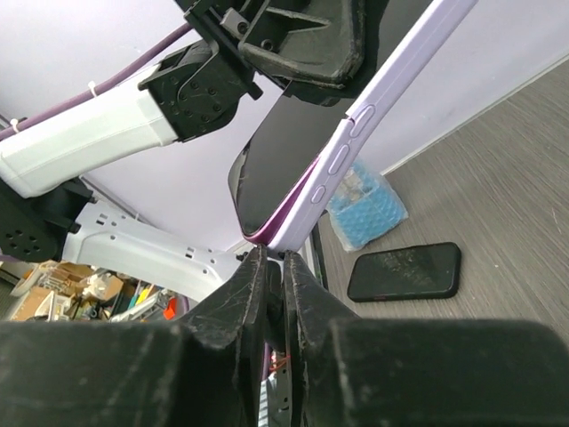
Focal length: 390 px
* **closer to camera (the spot at [193, 229] vs the spot at [447, 20]):** The spot at [447, 20].
* **the spot at [365, 22] depth from viewpoint:** 5.6 in.
* **depth to the spot at [233, 122]:** 27.1 in.
* **front-most of the spot at [471, 310], the spot at [564, 312]:** The spot at [564, 312].
* **camera depth of the spot at [17, 48]:** 23.7 in.
* **estimated 3D distance, the spot at [233, 122] to the spot at [564, 312]:** 21.6 in.
* **the spot at [193, 229] ↔ the spot at [365, 22] distance:** 28.8 in.
